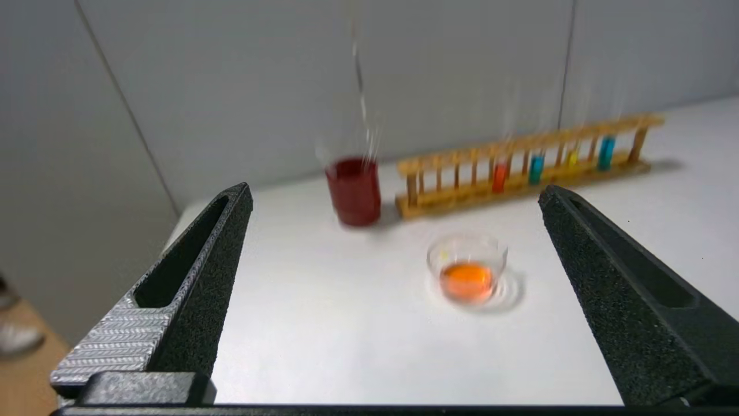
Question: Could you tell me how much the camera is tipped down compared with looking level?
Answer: 33 degrees

